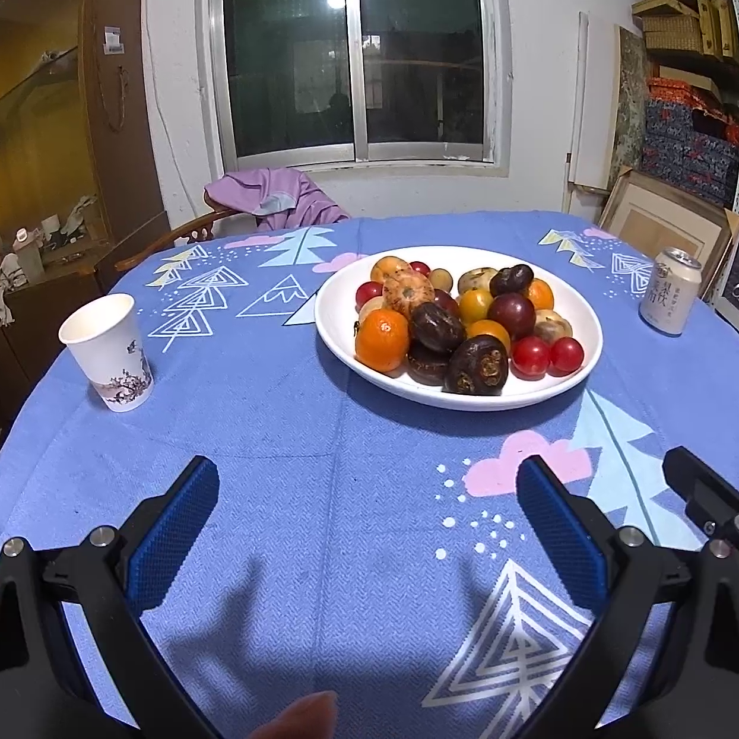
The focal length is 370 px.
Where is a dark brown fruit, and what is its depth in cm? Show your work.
Location: (439, 330)
Opposite edges: (412, 313), (460, 344)
Size in the image = sqrt((460 - 412)**2 + (344 - 313)**2) = 57 px
Actual size ~ 3.9 cm
Distance = focal length * actual size / size in the image = 370 * 3.9 / 57 = 25.3 cm
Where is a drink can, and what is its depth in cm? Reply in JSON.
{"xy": [676, 276], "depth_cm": 28.0}
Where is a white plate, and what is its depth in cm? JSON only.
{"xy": [337, 314], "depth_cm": 32.5}
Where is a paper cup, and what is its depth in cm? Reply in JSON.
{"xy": [103, 338], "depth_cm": 22.0}
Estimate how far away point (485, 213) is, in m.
0.598
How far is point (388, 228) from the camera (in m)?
0.541
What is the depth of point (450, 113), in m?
1.224
